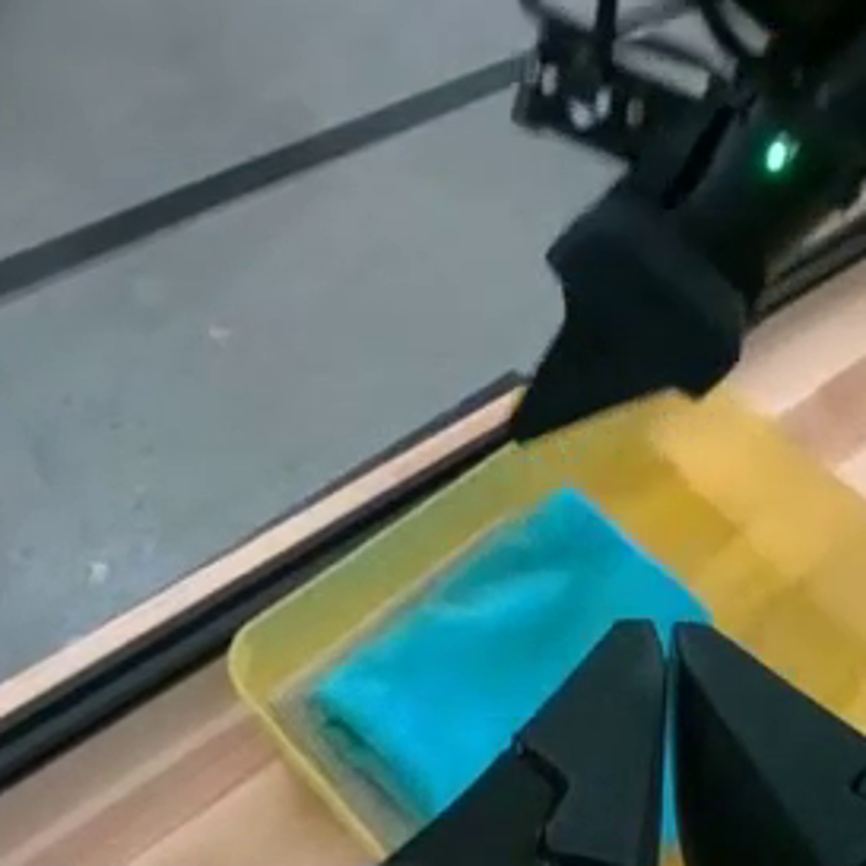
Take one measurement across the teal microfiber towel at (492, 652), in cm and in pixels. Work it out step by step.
Physical size ≈ 15.4 cm
Edge pixels: (344, 760), (637, 548)
Size in the image = √((637 - 344)² + (760 - 548)²) = 362 px
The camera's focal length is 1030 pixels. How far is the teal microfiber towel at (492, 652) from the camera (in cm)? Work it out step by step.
Depth = focal length × physical size / size in the image = 1030 × 15.4 / 362 = 43.8 cm
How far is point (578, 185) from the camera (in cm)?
191.1
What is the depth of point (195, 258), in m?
1.68
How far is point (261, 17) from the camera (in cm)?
206.2
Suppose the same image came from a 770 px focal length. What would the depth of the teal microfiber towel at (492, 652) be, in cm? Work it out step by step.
Depth = focal length × physical size / size in the image = 770 × 15.4 / 362 = 32.8 cm
